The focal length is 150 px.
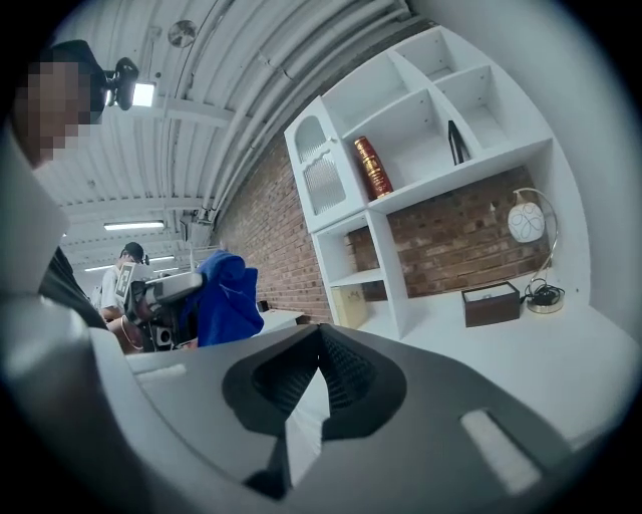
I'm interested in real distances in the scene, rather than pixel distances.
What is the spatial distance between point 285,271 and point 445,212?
1.333m

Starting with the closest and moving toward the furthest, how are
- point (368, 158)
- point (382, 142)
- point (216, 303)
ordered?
point (216, 303) < point (368, 158) < point (382, 142)

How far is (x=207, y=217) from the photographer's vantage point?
108.68 inches

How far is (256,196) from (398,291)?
1824 mm

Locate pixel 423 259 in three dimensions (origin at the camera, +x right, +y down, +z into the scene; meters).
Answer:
(0.511, 0.037, 0.670)

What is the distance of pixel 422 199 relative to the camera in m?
0.571

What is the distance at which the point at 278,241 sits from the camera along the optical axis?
4.874ft

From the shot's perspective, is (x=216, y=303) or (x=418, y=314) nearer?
(x=216, y=303)

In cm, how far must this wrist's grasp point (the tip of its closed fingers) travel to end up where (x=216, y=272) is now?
15.9

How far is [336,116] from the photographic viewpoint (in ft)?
2.024

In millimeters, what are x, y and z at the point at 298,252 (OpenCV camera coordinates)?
(-190, 3, 1295)

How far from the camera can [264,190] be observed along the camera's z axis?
159.1 centimetres

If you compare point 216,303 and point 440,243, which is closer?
point 216,303

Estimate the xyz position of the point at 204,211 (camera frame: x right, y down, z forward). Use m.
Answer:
(-2.203, -0.772, 2.420)

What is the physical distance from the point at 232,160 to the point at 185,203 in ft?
5.896

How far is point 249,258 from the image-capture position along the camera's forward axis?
2.047m

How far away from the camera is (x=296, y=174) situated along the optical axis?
73.4 cm

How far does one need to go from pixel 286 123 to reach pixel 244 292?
1727mm

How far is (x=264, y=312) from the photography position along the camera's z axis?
1602 millimetres

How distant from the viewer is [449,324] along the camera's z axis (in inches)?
17.48

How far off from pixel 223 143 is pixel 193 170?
1143mm

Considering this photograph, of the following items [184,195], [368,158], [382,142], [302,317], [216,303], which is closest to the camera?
[216,303]

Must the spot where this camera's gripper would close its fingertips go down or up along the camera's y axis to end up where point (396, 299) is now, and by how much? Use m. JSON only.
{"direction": "down", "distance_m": 0.130}

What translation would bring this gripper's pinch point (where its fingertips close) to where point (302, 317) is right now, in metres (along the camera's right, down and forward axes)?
(-0.163, 0.563, 1.250)

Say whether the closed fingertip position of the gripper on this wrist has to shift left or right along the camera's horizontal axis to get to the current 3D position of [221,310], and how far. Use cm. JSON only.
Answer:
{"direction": "left", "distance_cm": 12.5}

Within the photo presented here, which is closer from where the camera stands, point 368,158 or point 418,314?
point 368,158

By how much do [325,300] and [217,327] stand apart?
103.1 cm
